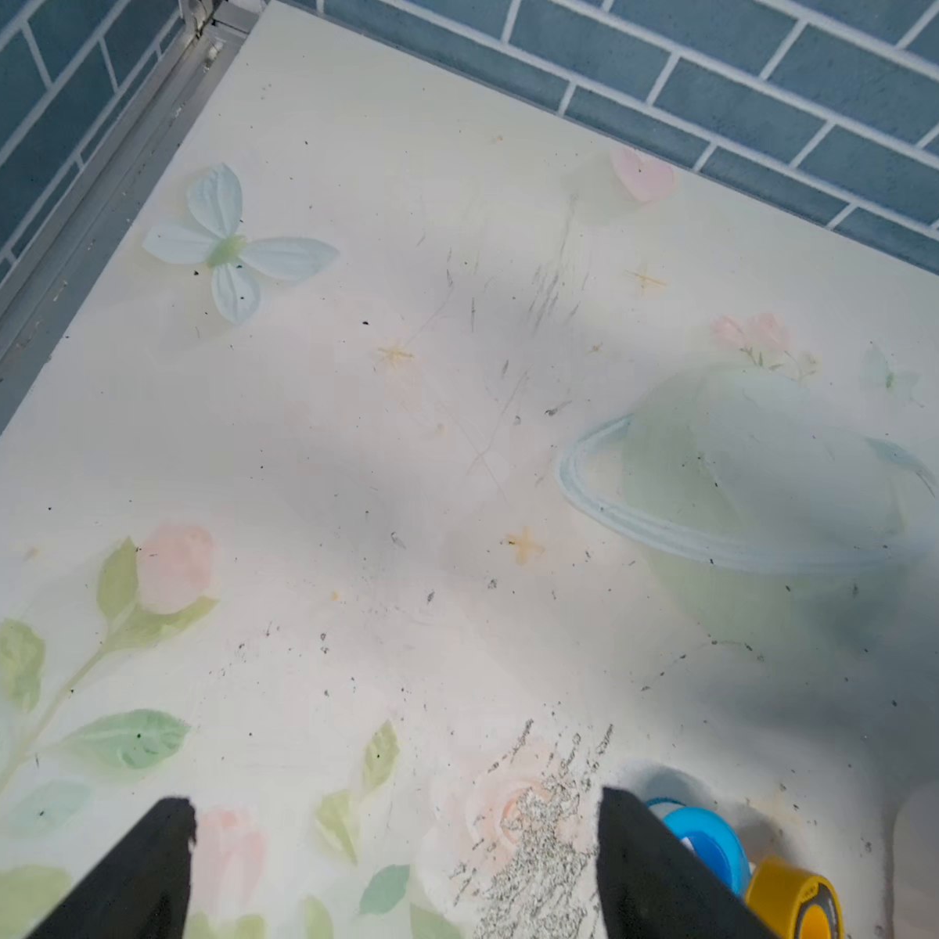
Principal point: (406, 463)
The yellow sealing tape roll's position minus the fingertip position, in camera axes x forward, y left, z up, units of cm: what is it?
(14.1, -18.1, -11.6)
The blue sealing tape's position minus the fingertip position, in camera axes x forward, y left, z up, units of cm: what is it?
(15.7, -14.8, -9.5)
